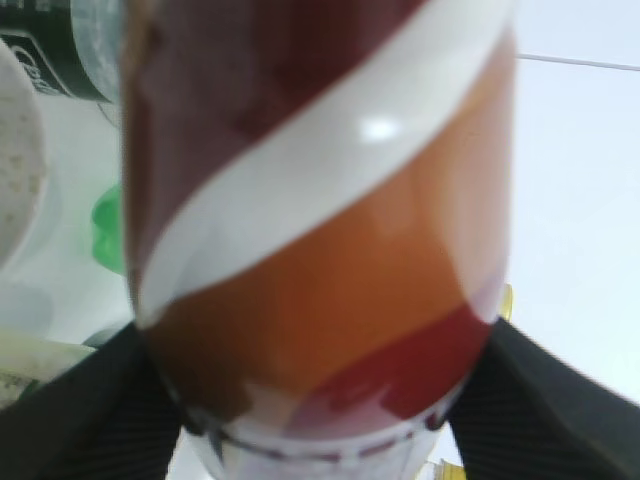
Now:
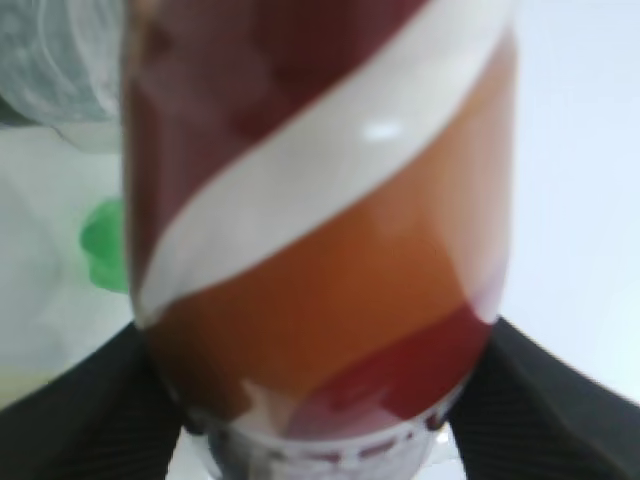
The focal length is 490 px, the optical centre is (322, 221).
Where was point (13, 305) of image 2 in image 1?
[20, 270]
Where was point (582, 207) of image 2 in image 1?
[575, 284]
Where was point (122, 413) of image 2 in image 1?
on the gripper
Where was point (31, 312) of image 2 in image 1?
[35, 280]
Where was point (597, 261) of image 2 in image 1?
[579, 339]
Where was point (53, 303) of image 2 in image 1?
[57, 276]
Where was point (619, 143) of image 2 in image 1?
[621, 230]
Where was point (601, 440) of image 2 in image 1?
on the gripper
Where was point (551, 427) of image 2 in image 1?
on the gripper
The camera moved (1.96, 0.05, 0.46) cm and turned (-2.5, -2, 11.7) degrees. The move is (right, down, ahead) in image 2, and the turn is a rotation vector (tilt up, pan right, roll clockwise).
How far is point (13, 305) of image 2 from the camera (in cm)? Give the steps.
Same point in image 1: (20, 270)
Lens distortion: small
Without the rotation = (20, 270) rotated by (2.5, 2, -11.7) degrees = (58, 305)
Disparity in x = 58 - 13 = 45 px
Pixels from centre = 58 - 322 = -264 px
Depth = (focal length * move right - pixels from centre * move ahead) / disparity = (490 * 1.96 - (-264) * 0.46) / 45 = (960.4 - (-121.44)) / 45 = 1081.84 / 45 = 24.0 cm
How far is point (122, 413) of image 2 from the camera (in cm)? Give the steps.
Same point in image 1: it moves with the camera, so can't triangulate
Estimated depth: about 7.8 cm
